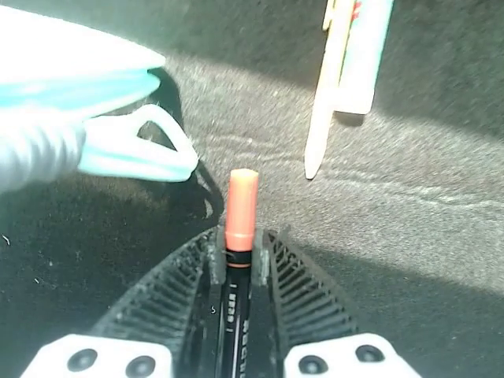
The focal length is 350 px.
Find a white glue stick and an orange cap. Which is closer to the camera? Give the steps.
White glue stick: at (366, 55), depth: about 21.3 cm
Orange cap: at (242, 206), depth: about 13.3 cm
Comparison: 13.3 < 21.3
Closer: orange cap
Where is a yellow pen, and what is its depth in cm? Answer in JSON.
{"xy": [324, 103], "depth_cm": 22.3}
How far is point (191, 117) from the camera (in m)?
0.226
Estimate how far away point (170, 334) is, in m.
0.086
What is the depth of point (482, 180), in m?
0.233
